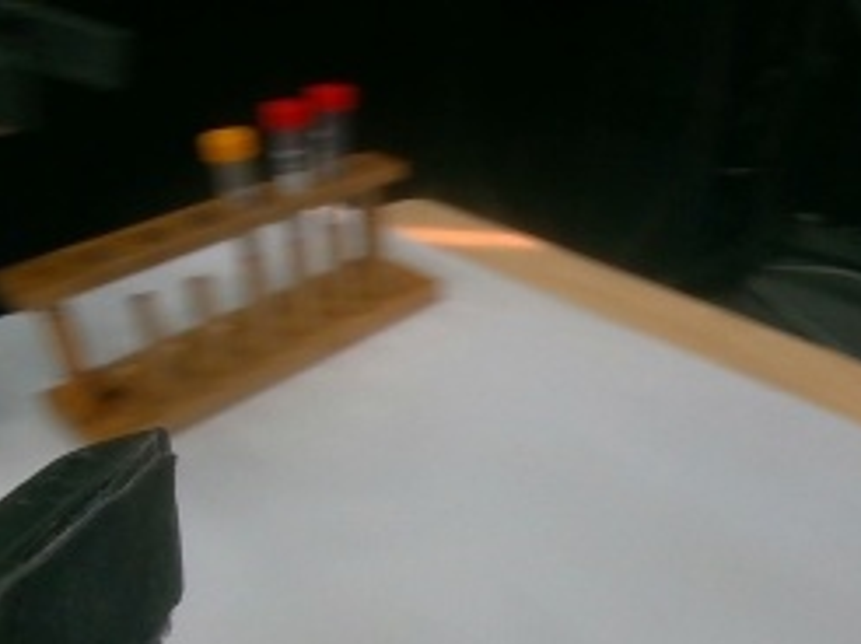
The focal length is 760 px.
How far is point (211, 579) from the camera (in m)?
0.319
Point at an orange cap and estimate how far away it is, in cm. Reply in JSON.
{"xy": [225, 145], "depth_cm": 39.4}
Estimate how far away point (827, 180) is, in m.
2.015
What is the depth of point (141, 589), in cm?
8.0
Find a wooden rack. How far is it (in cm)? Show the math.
Position in the image: (197, 369)
Edge pixels: (191, 206), (252, 389)
Apparent span = sqrt((252 - 191)**2 + (389 - 206)**2) = 193 px
Physical span ~ 10.5 cm
Depth = focal length * physical span / apparent span = 760 * 10.5 / 193 = 41.3 cm
